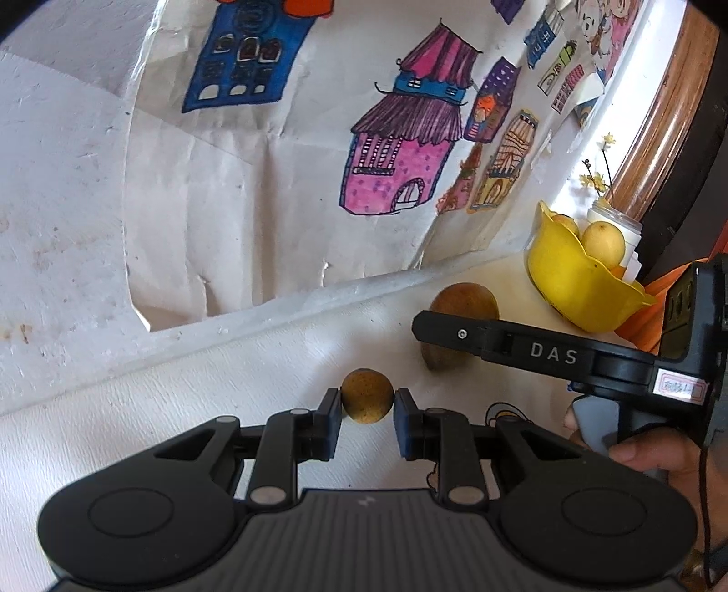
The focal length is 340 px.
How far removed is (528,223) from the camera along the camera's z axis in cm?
43.5

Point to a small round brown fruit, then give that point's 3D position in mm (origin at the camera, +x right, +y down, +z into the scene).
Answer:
[366,395], at (0, 33, 137)

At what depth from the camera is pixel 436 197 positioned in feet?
0.66

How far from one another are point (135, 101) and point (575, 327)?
473mm

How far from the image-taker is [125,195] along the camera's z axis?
0.271ft

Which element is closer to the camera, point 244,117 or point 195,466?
point 195,466

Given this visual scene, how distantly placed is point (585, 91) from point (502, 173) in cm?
15.9

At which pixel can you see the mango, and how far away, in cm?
(464,300), 20.7 cm

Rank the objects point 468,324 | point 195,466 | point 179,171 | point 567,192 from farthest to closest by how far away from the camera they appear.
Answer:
point 567,192, point 468,324, point 179,171, point 195,466

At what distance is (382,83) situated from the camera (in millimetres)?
120

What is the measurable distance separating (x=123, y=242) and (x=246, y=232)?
0.05 meters

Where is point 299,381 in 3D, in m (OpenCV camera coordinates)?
(-0.035, 0.034, 0.172)

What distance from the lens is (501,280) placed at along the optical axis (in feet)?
1.27

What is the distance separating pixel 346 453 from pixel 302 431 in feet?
0.19

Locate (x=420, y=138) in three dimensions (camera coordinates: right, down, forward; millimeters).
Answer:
(28, -94, 160)

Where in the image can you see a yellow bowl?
(573, 282)

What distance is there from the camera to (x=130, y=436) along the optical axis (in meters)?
0.11

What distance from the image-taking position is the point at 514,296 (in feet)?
1.22

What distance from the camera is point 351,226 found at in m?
0.17

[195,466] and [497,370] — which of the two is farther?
[497,370]
